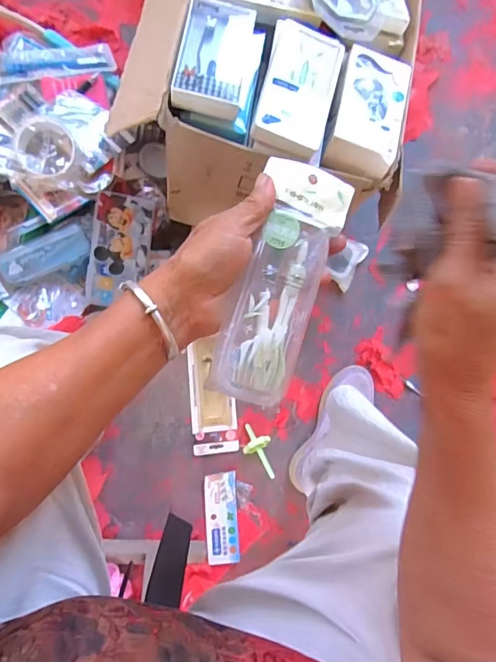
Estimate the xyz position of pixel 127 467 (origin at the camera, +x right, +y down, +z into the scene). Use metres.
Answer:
(-0.203, 0.229, 0.726)

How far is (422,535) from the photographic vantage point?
0.915 ft

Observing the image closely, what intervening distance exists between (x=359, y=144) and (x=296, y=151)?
75 mm

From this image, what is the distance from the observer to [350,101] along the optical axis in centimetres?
51.2

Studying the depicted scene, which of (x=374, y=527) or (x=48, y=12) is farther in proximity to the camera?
(x=48, y=12)

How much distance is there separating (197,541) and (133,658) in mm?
537

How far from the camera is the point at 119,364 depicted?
0.269 m

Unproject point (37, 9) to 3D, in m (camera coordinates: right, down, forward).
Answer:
(-0.362, -0.552, 0.744)

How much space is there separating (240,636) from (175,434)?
47.1 cm

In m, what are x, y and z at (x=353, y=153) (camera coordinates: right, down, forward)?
(0.126, -0.211, 0.514)

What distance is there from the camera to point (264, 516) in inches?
29.59

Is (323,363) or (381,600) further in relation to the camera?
(323,363)

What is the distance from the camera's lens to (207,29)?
0.508 m

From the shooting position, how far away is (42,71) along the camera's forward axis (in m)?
0.690

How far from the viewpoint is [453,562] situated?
0.857ft

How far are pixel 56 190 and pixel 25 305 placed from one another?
0.184m

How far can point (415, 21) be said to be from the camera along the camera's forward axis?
562mm

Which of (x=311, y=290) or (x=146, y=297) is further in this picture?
(x=311, y=290)

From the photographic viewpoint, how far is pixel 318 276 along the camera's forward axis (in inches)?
12.01

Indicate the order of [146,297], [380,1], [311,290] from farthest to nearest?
[380,1]
[311,290]
[146,297]

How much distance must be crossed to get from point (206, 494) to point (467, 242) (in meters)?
0.633

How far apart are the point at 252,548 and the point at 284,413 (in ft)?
0.769

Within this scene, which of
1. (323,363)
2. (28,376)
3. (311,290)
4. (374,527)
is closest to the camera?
(28,376)
